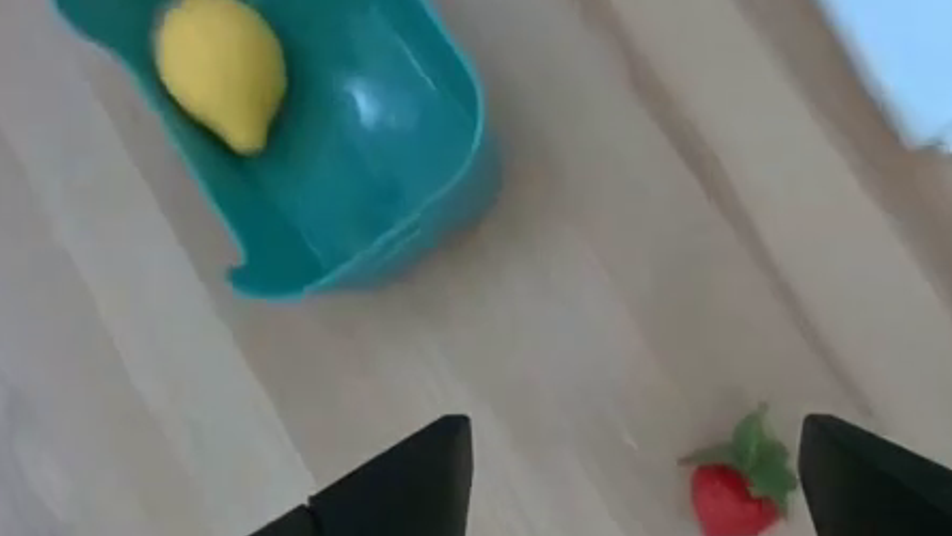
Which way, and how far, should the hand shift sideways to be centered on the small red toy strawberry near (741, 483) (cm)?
Right by 4.0cm

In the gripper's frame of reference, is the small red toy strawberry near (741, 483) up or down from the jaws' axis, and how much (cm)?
Down by 6.4cm

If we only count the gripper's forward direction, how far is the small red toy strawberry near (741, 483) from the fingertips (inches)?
3.6in

